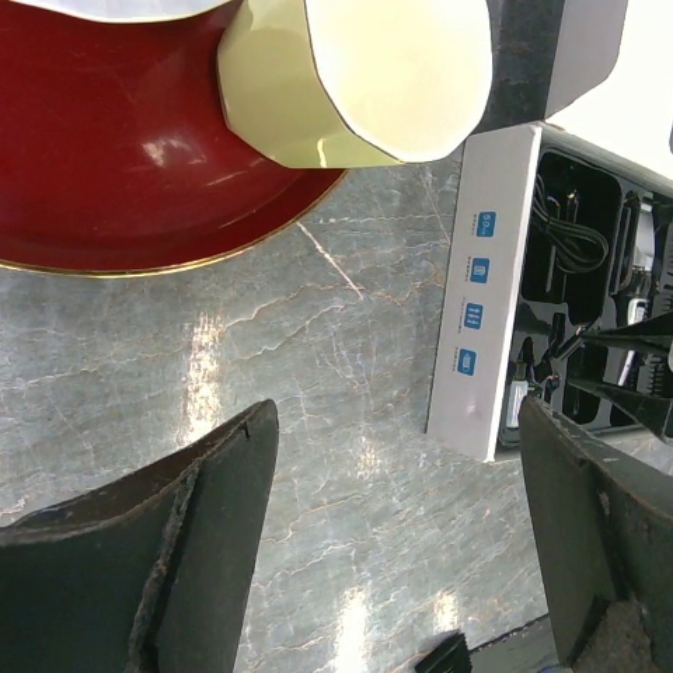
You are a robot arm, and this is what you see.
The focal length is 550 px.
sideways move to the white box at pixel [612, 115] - 13.9 cm to the right.
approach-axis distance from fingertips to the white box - 25.9 cm.
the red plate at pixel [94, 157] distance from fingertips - 18.3 cm.
